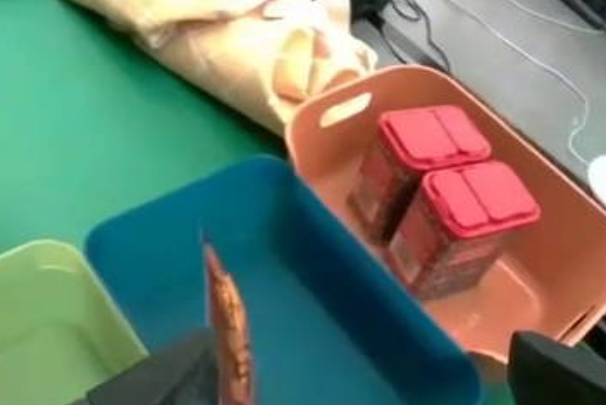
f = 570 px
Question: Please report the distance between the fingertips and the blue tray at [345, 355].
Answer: 0.236m.

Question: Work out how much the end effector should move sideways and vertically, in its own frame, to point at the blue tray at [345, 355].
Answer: Right by 0.007m and down by 0.121m.

